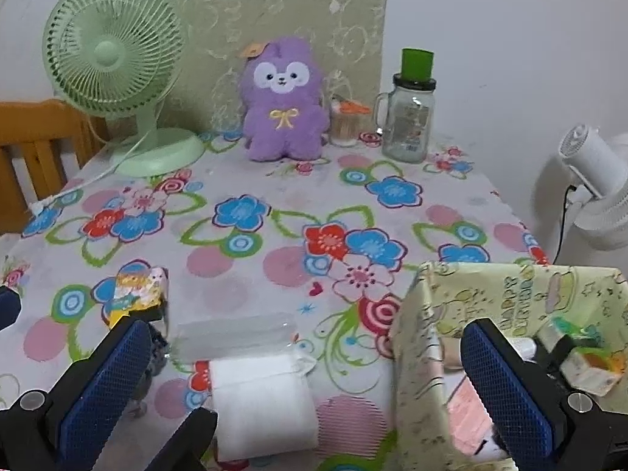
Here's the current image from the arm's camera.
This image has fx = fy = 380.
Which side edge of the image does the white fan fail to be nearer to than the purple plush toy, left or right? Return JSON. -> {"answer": "left"}
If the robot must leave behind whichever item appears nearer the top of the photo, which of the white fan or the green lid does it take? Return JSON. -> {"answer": "the white fan"}
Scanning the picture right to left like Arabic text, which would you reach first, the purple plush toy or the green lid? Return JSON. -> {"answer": "the green lid"}
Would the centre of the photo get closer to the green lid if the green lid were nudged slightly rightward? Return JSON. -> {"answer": "no"}
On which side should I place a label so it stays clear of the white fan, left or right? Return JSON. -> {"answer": "left"}
